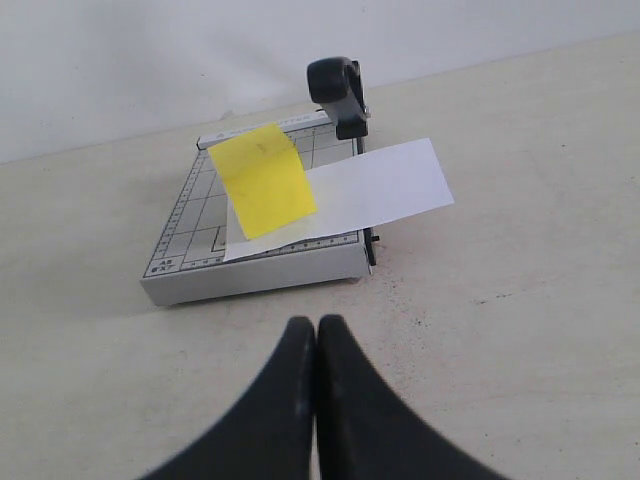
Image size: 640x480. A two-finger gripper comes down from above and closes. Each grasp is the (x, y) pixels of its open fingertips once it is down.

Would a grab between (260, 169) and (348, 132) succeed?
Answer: No

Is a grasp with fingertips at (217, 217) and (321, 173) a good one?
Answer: Yes

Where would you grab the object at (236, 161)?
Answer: [[214, 200], [308, 160]]

